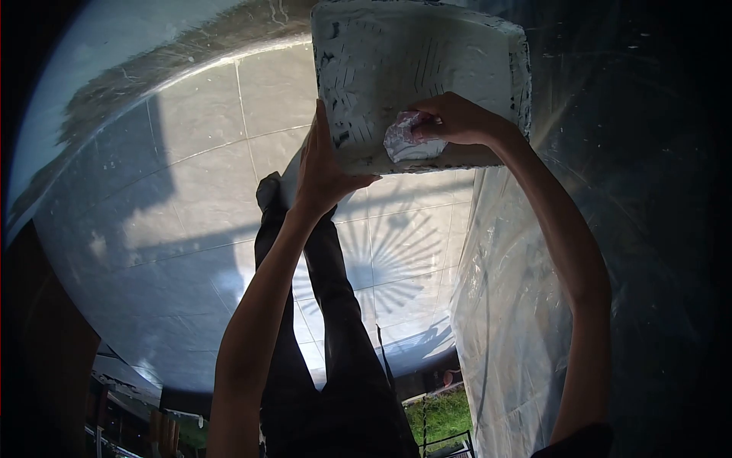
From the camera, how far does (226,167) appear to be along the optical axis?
0.71 metres

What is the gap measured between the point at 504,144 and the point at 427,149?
0.14 m

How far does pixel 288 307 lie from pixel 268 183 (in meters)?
0.46

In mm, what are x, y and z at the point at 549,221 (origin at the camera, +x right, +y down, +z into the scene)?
(202, -15, 200)

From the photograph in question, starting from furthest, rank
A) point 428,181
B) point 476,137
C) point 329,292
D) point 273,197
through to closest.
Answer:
1. point 428,181
2. point 273,197
3. point 329,292
4. point 476,137

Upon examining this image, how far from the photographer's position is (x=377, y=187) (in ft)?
2.96

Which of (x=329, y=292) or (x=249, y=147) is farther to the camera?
(x=249, y=147)

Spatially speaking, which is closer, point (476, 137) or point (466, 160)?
point (476, 137)

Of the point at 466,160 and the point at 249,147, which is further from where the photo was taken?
the point at 249,147

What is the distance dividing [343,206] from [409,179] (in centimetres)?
28.6

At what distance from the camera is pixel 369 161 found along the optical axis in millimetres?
369

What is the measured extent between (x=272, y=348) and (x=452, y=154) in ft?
1.28

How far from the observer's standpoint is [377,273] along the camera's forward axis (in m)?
1.16

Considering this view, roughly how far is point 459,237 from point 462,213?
13.8 cm

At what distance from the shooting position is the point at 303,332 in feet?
4.29

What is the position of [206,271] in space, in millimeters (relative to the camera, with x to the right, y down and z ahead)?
(-779, 182, 947)

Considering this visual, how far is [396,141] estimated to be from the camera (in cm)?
31.6

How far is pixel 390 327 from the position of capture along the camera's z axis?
1457mm

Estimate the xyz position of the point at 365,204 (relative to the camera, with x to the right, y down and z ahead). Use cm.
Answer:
(0.1, -12.0, 93.4)

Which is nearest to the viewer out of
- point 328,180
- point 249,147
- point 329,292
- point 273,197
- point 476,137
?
point 476,137

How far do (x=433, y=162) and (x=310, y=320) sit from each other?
1152mm

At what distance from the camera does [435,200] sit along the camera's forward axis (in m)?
1.00

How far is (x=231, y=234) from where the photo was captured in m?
0.87
